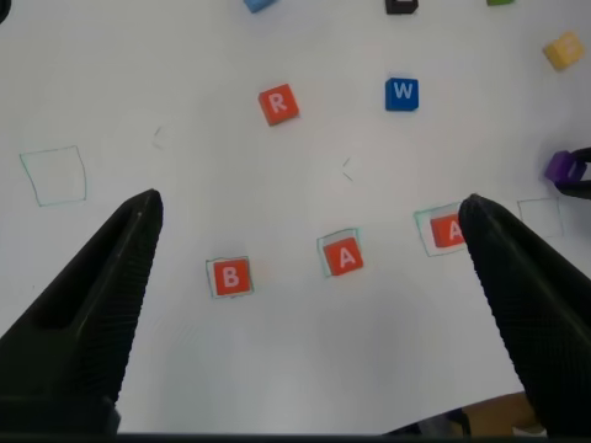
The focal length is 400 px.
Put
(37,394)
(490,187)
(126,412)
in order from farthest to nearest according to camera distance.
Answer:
(490,187)
(126,412)
(37,394)

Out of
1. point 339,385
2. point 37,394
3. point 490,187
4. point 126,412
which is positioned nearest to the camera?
point 37,394

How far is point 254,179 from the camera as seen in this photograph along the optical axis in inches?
15.10

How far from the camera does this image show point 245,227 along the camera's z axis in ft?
1.245

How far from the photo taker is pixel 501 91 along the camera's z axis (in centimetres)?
44.5

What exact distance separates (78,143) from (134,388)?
22.8 centimetres

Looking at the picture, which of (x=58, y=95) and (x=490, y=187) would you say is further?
(x=490, y=187)

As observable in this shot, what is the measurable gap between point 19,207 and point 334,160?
29.4 cm

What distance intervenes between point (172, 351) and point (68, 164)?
0.640 feet

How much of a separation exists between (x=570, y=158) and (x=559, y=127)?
59 millimetres

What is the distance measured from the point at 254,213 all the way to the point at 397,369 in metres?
0.212

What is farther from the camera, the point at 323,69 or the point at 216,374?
the point at 323,69

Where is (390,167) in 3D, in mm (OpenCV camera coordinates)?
(97, -55, 413)

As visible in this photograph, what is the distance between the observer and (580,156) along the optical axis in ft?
1.367

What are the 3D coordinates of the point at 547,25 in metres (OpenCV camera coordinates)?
(0.287, -0.224, 0.463)

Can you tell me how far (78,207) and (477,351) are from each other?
420 millimetres

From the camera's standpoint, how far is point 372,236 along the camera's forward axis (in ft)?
1.329

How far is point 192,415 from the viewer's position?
360mm

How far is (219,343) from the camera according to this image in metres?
0.369

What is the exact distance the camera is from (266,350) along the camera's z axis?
378mm

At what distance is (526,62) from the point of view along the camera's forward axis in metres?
0.454

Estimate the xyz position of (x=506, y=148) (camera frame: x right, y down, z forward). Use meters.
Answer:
(0.230, -0.080, 0.443)

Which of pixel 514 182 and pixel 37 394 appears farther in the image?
pixel 514 182
